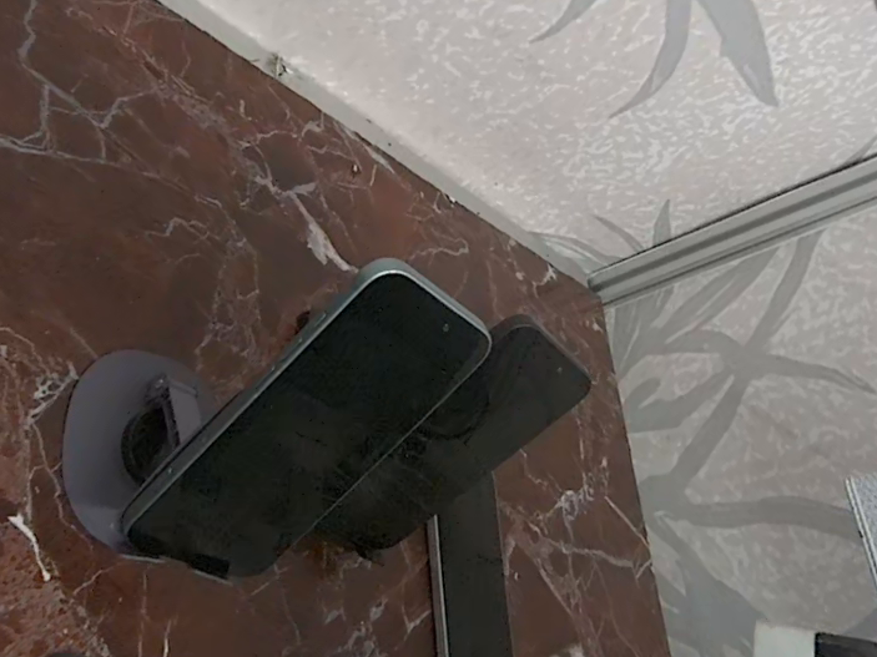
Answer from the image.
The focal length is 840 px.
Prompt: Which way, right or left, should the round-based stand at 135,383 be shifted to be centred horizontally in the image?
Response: right

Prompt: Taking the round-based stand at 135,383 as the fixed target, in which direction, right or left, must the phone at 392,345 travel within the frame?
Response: left

